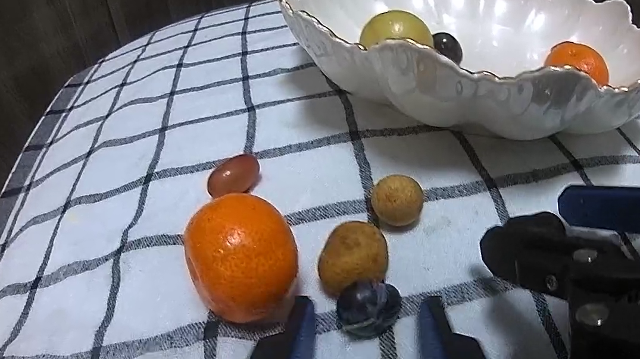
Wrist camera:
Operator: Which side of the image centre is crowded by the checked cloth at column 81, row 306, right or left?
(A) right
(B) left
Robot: B
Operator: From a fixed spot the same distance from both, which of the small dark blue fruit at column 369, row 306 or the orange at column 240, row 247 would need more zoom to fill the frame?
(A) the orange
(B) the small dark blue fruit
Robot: B
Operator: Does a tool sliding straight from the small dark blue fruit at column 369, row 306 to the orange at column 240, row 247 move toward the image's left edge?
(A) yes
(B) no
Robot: A
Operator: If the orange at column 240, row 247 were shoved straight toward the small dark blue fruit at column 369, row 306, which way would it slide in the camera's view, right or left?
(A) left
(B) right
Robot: B
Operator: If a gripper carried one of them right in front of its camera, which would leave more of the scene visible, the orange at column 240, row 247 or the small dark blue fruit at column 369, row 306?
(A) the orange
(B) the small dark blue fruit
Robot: B
